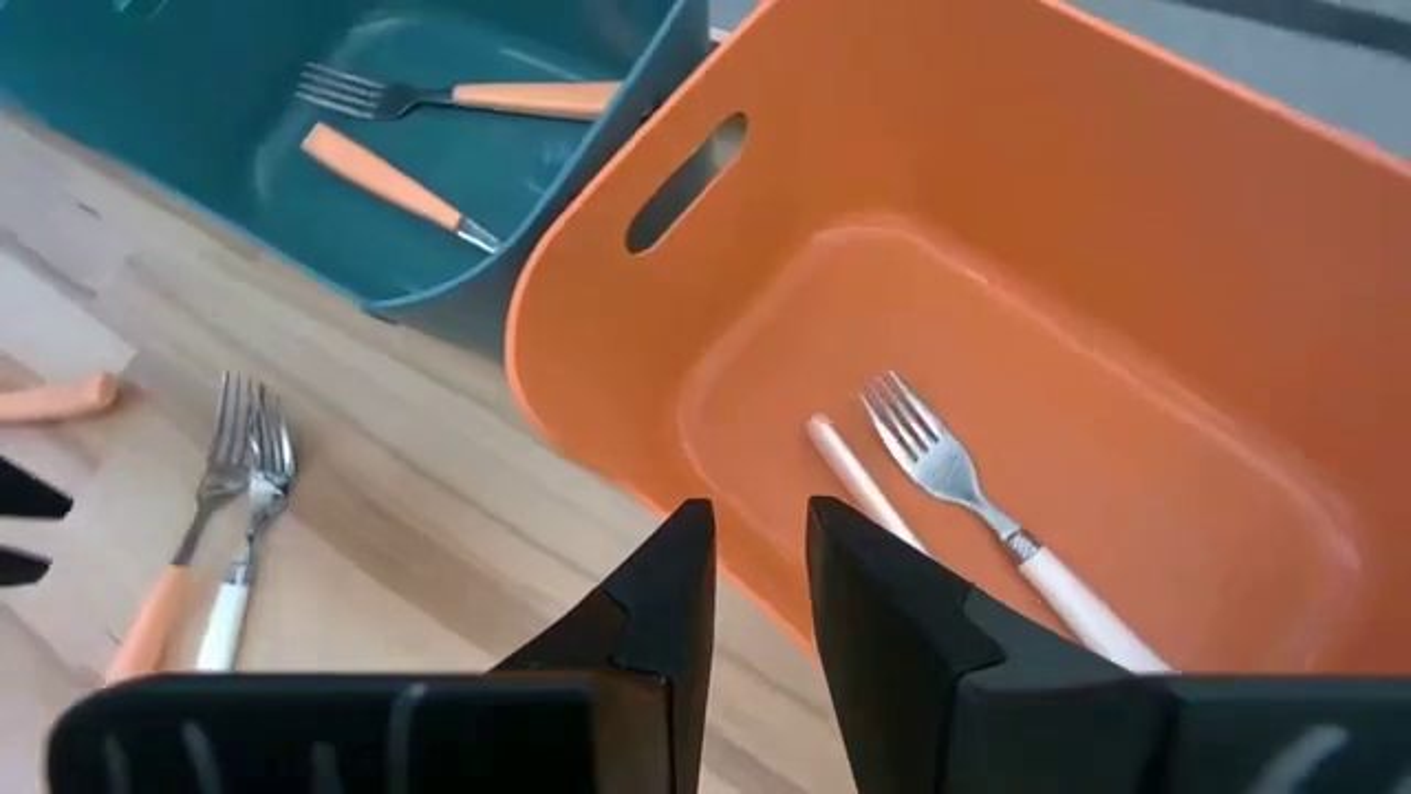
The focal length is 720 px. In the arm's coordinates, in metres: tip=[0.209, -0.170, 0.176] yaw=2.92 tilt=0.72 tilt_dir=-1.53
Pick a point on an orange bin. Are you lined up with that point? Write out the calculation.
Orange bin: at (1017, 217)
Spot straight below the gripper: (827, 599)
Error right in the image ≈ 0.081 m
Error up in the image ≈ 0.138 m
Image right, in the arm's axes = (cos(yaw), sin(yaw)) = (cos(2.92), sin(2.92)) = (-0.976, 0.220)
Image up, in the arm's axes = (-sin(yaw), cos(yaw)) = (-0.220, -0.976)
Move = error right × image right + error up × image up = 0.081 × (-0.976, 0.220) + 0.138 × (-0.220, -0.976) = (-0.109, -0.117) m
Target = tip + move = (0.209, -0.170) + (-0.109, -0.117) = (0.100, -0.287) m
Distance to move = √((-0.109)² + (-0.117)²) = 0.160 m
Lined up (within 0.02 m)? 0.160 ≥ 0.02, so no
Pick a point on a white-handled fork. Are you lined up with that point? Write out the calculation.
White-handled fork: at (922, 444)
Spot straight below the gripper: (827, 599)
Error right in the image ≈ 0.041 m
Error up in the image ≈ 0.059 m
Image right, in the arm's axes = (cos(yaw), sin(yaw)) = (cos(2.92), sin(2.92)) = (-0.976, 0.220)
Image up, in the arm's axes = (-sin(yaw), cos(yaw)) = (-0.220, -0.976)
Move = error right × image right + error up × image up = 0.041 × (-0.976, 0.220) + 0.059 × (-0.220, -0.976) = (-0.053, -0.049) m
Target = tip + move = (0.209, -0.170) + (-0.053, -0.049) = (0.156, -0.219) m
Distance to move = √((-0.053)² + (-0.049)²) = 0.072 m
Lined up (within 0.02 m)? 0.072 ≥ 0.02, so no
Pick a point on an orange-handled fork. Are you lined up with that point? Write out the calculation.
Orange-handled fork: at (228, 475)
Spot straight below the gripper: (827, 599)
Error right in the image ≈ -0.285 m
Error up in the image ≈ 0.060 m
Image right, in the arm's axes = (cos(yaw), sin(yaw)) = (cos(2.92), sin(2.92)) = (-0.976, 0.220)
Image up, in the arm's axes = (-sin(yaw), cos(yaw)) = (-0.220, -0.976)
Move = error right × image right + error up × image up = -0.285 × (-0.976, 0.220) + 0.060 × (-0.220, -0.976) = (0.265, -0.121) m
Target = tip + move = (0.209, -0.170) + (0.265, -0.121) = (0.474, -0.291) m
Distance to move = √(0.265² + (-0.121)²) = 0.291 m
Lined up (within 0.02 m)? 0.291 ≥ 0.02, so no
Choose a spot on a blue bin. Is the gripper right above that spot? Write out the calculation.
Blue bin: at (159, 78)
Spot straight below the gripper: (827, 599)
Error right in the image ≈ -0.297 m
Error up in the image ≈ 0.236 m
Image right, in the arm's axes = (cos(yaw), sin(yaw)) = (cos(2.92), sin(2.92)) = (-0.976, 0.220)
Image up, in the arm's axes = (-sin(yaw), cos(yaw)) = (-0.220, -0.976)
Move = error right × image right + error up × image up = -0.297 × (-0.976, 0.220) + 0.236 × (-0.220, -0.976) = (0.238, -0.296) m
Target = tip + move = (0.209, -0.170) + (0.238, -0.296) = (0.447, -0.466) m
Distance to move = √(0.238² + (-0.296)²) = 0.380 m
Lined up (within 0.02 m)? 0.380 ≥ 0.02, so no
